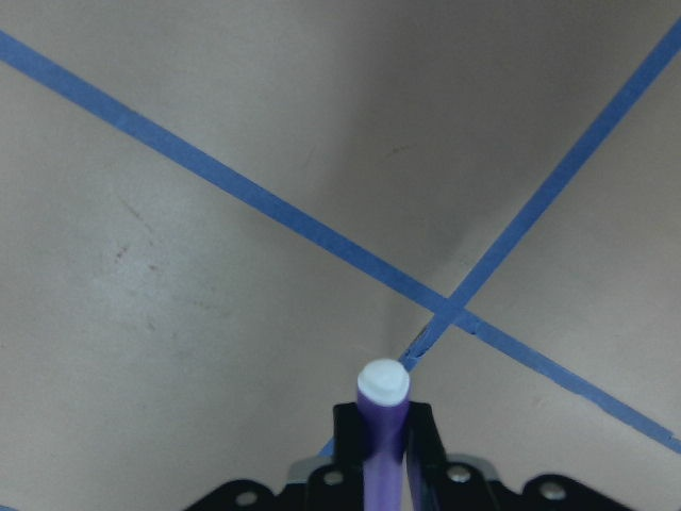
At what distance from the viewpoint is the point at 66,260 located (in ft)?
0.71

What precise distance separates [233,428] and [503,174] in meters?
0.19

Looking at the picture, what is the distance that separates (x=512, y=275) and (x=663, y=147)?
0.282ft

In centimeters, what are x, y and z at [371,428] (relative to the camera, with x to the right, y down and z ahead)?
(0.8, 4.9, 14.1)

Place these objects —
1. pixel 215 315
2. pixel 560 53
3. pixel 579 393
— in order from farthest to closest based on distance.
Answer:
pixel 579 393
pixel 215 315
pixel 560 53

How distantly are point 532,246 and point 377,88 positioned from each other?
0.10 metres

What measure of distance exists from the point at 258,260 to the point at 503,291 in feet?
0.40

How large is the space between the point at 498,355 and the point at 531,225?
0.07 metres

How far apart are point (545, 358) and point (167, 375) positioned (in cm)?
19.6

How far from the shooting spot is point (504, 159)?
0.21m

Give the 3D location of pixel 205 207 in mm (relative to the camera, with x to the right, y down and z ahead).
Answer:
(-59, -22, 212)

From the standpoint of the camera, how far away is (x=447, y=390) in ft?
0.88

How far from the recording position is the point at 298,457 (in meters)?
0.28

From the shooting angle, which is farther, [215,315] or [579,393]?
[579,393]

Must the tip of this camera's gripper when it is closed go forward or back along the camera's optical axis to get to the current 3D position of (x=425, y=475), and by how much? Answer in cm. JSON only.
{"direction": "back", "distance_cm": 4.7}

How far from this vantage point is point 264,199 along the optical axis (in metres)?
0.21

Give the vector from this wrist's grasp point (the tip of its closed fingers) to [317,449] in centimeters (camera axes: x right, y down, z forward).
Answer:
(-2.7, 5.0, 11.6)

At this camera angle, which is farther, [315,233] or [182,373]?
[182,373]

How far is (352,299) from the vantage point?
23.8cm

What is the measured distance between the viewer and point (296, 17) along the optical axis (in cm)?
18.4

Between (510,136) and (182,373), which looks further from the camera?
(182,373)

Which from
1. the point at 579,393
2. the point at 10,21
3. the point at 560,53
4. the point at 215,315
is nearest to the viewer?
the point at 10,21

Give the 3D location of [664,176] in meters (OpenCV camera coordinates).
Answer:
(0.147, -0.037, 0.224)

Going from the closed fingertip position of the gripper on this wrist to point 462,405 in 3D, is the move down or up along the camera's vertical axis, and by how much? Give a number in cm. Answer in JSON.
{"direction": "down", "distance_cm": 2.4}

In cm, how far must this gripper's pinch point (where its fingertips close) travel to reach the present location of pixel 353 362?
9.4

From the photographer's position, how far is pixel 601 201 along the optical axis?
22.7cm

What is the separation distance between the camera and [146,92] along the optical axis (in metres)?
0.19
